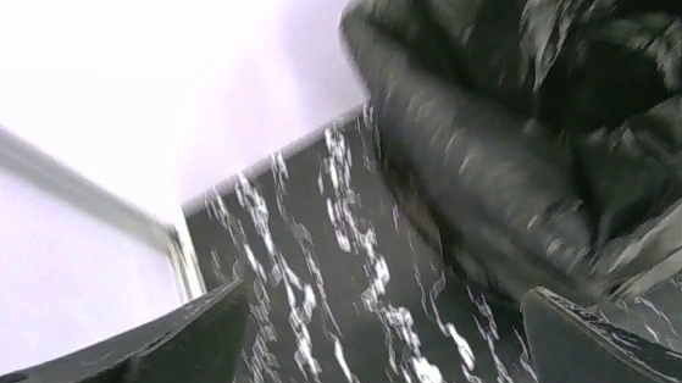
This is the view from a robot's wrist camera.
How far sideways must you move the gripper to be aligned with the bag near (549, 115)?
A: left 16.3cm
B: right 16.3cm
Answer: B
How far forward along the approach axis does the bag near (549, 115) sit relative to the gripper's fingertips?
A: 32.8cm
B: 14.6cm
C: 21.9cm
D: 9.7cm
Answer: A
